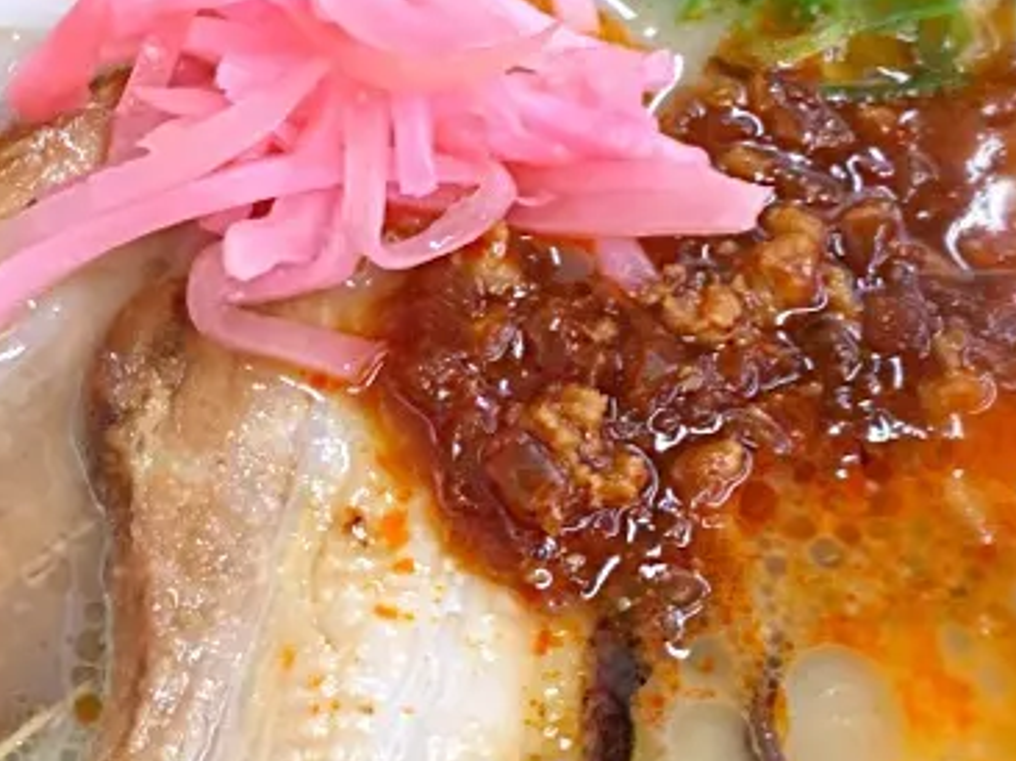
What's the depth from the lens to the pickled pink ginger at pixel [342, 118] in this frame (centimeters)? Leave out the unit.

26.0

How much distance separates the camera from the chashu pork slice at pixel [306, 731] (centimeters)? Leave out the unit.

25.2

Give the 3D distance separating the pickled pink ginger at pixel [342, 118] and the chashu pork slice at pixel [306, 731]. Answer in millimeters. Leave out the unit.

55

